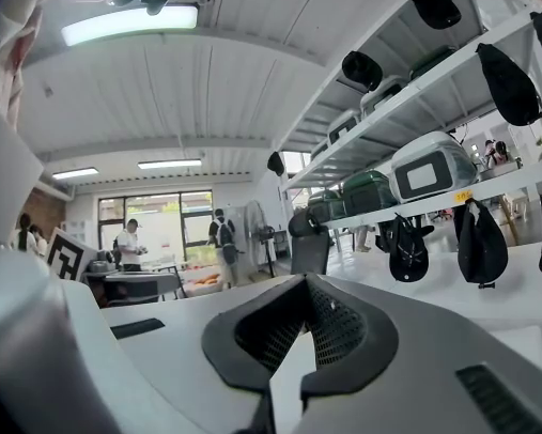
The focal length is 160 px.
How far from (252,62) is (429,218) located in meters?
5.231

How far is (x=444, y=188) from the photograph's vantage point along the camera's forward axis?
35.2cm

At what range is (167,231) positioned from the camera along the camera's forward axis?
4100 millimetres

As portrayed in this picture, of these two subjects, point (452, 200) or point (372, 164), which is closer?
point (452, 200)

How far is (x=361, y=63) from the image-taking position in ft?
1.425

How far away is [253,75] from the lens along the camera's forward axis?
156.8 centimetres

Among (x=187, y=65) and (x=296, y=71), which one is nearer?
(x=187, y=65)

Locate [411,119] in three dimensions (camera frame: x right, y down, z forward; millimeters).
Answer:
(668, -472, 513)

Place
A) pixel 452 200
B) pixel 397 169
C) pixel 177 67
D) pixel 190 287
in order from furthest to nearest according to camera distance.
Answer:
pixel 190 287
pixel 177 67
pixel 397 169
pixel 452 200

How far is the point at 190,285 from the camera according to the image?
306.6 centimetres

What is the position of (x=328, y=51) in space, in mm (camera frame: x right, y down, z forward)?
(540, -1802, 1155)

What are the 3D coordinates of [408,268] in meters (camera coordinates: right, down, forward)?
(0.483, 0.207, 0.448)

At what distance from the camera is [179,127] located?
7.460 feet

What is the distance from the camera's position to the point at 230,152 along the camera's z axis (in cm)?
349.4

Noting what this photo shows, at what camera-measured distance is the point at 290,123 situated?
2337mm

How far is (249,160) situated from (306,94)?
2.493m

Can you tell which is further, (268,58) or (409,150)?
(268,58)

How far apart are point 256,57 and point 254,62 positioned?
0.241 feet

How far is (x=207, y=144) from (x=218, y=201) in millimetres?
2010

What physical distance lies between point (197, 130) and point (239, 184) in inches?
90.50

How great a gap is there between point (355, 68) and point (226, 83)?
1.834 meters

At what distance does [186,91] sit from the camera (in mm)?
1670

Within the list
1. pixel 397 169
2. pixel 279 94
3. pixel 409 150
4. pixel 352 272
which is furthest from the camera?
pixel 279 94
